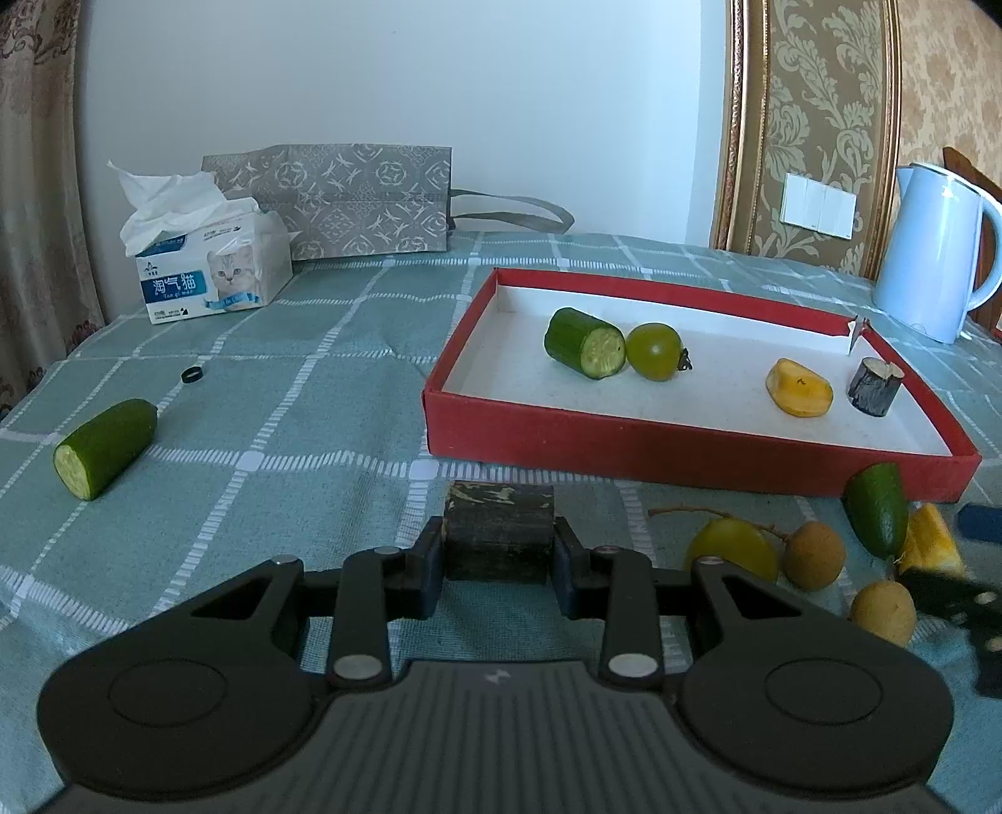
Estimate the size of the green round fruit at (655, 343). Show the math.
True span: about 3.4 cm
Edges: (655, 322), (655, 381)
Apparent span = 381 - 322 = 59 px
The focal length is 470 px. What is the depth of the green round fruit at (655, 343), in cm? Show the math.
Depth = focal length * true span / apparent span = 470 * 3.4 / 59 = 27.1 cm
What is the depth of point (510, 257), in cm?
47.6
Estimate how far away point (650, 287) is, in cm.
33.1
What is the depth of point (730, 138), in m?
0.562
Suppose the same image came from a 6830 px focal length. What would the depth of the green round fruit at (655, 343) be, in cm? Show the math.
Depth = focal length * true span / apparent span = 6830 * 3.4 / 59 = 393.6 cm
